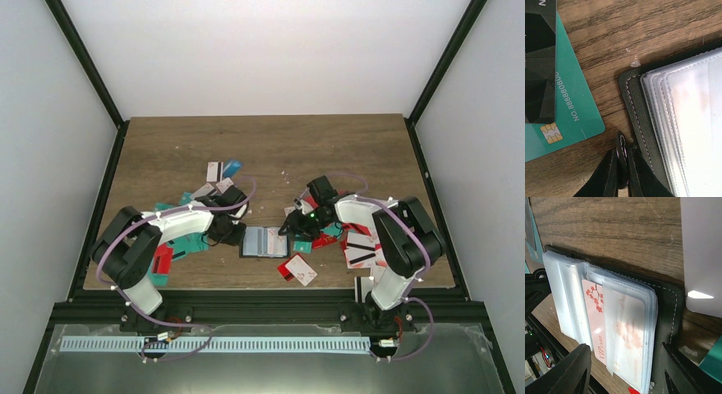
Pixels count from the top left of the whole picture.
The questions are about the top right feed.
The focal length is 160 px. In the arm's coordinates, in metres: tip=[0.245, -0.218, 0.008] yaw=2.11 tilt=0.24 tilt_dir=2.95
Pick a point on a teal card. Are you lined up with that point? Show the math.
Teal card: at (569, 111)
Going straight down, the gripper lands at: (623, 158)
Gap right in the image ≈ -0.028 m
Gap up in the image ≈ 0.031 m
Image right, in the arm's axes = (cos(yaw), sin(yaw)) = (cos(2.11), sin(2.11)) = (-0.513, 0.858)
Image up, in the arm's axes = (-sin(yaw), cos(yaw)) = (-0.858, -0.513)
Move = gap right × image right + gap up × image up = -0.028 × (-0.513, 0.858) + 0.031 × (-0.858, -0.513) = (-0.012, -0.040) m
Goal = tip + move = (0.245, -0.218) + (-0.012, -0.040) = (0.233, -0.258) m
Distance to move = √((-0.012)² + (-0.040)²) = 0.042 m
Lined up (within 0.02 m)? 0.042 ≥ 0.02, so no
